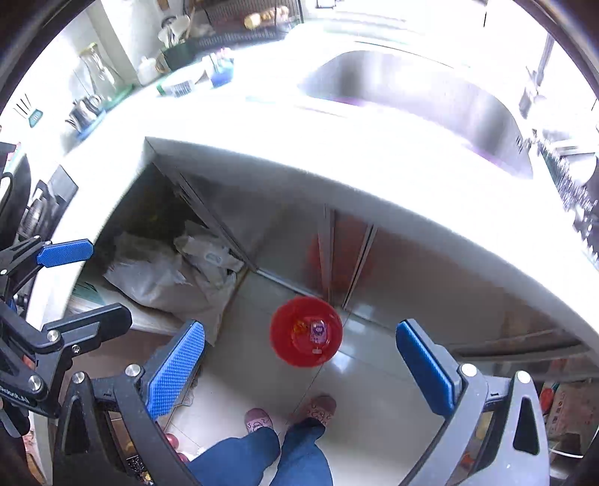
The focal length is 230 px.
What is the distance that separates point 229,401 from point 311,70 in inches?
40.98

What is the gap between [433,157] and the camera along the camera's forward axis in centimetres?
16.6

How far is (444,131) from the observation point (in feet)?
1.381

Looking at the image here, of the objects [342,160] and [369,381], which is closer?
[342,160]

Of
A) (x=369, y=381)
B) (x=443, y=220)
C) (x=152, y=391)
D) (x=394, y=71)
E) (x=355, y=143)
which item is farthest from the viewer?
(x=369, y=381)

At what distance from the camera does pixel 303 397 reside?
0.740 meters

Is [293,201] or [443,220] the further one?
[293,201]

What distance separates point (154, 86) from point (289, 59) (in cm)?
33.5

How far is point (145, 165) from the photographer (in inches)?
11.31

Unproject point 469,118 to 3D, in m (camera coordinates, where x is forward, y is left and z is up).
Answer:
(0.353, -0.392, 0.318)

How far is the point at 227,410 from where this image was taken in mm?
731

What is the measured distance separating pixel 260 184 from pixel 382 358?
805mm

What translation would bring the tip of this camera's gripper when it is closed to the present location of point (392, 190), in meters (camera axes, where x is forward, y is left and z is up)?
(0.028, -0.068, 0.085)

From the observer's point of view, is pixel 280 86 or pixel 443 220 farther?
pixel 280 86

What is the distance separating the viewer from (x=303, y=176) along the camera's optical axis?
0.578 feet

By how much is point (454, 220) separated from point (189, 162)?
11.49 inches

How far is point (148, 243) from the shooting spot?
539 millimetres

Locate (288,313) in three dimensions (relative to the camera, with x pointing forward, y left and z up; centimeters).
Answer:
(72.2, 4.0, -19.1)

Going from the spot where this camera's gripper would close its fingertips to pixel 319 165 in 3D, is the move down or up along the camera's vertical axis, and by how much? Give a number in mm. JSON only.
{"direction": "up", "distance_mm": 108}

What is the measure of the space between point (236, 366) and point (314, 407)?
0.343 meters

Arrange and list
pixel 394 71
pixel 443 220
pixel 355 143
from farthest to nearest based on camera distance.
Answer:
pixel 394 71 > pixel 355 143 > pixel 443 220

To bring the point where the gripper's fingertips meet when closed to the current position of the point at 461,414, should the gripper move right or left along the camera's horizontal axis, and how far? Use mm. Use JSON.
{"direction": "right", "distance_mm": 48}

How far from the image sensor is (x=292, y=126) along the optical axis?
0.639ft

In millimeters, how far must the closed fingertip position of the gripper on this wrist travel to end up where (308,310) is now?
627

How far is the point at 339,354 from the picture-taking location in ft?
2.616

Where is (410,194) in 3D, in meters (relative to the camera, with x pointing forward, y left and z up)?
(0.154, -0.083, 0.046)

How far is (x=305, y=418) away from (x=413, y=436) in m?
0.465
